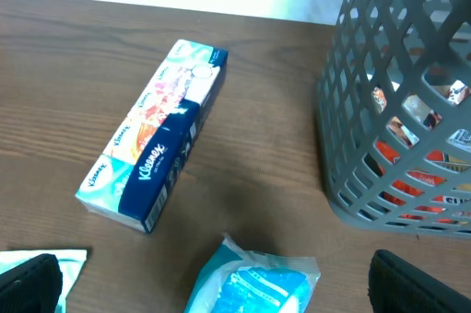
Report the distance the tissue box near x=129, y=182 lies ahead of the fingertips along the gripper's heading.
approx. 19 cm

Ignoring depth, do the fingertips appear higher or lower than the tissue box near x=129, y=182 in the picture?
lower

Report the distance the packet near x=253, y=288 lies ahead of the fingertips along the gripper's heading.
approx. 10 cm

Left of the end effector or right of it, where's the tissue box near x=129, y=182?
left

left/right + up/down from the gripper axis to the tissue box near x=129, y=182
7 cm to the left; 7 cm down

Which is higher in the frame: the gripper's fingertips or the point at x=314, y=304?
the gripper's fingertips

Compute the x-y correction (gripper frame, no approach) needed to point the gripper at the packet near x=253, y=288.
4 cm to the right; 12 cm down

